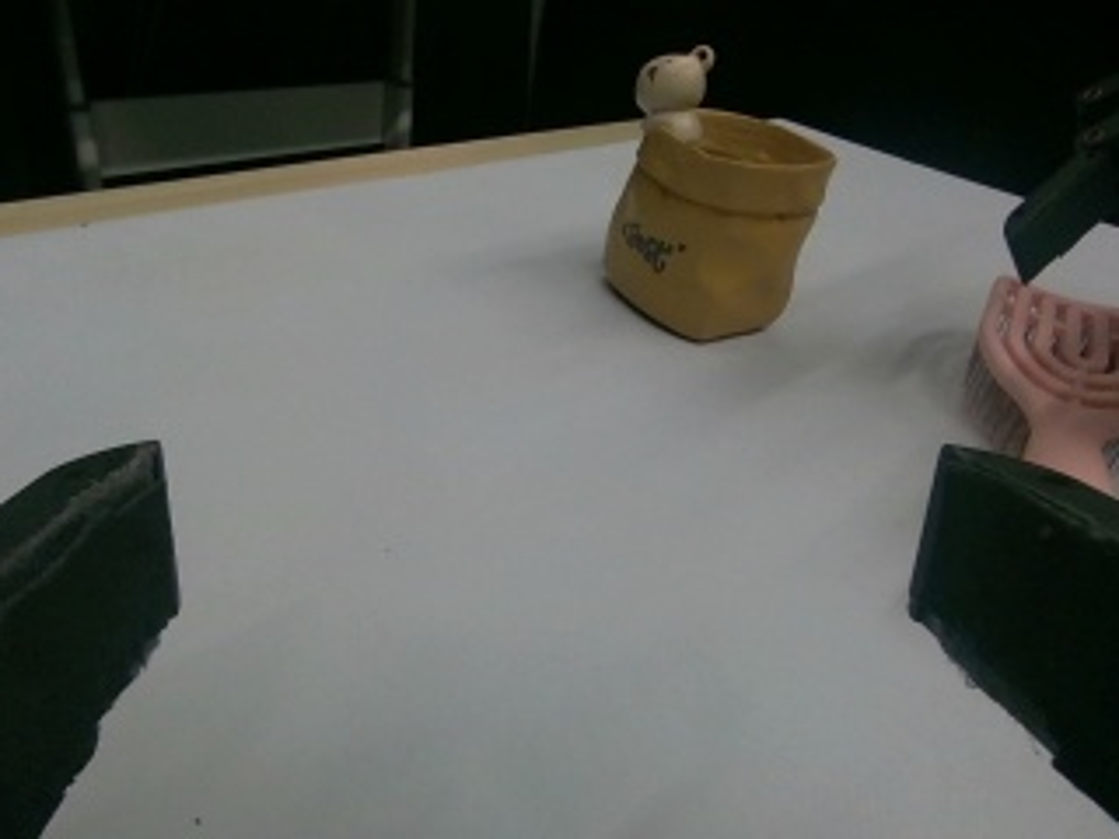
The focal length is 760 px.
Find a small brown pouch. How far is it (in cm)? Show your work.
Location: (725, 194)
Endpoints: (625, 192), (799, 255)
Span in pixels = √((799 − 625)² + (255 − 192)²) = 185 px
Actual span ≈ 7.6 cm
Distance = focal length × actual span ÷ span in pixels = 760 × 7.6 ÷ 185 = 31.2 cm
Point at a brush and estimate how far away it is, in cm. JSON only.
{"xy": [1089, 375], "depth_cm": 27.4}
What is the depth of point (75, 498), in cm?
7.0
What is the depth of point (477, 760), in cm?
16.7
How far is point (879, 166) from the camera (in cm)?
58.1
